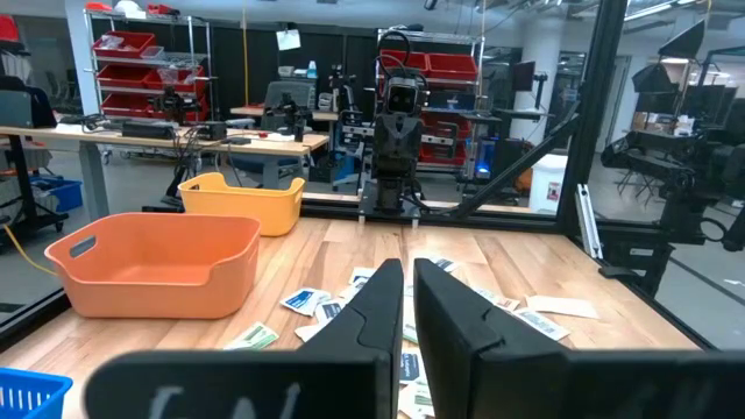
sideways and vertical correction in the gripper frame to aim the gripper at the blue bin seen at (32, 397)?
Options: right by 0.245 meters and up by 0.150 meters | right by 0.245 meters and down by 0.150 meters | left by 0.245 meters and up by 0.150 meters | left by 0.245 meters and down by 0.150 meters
left by 0.245 meters and down by 0.150 meters
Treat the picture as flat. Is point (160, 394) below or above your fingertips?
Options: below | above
below
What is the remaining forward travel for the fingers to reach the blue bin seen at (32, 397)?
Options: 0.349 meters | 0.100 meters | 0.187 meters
0.100 meters
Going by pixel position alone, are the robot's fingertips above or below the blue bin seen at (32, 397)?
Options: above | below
above
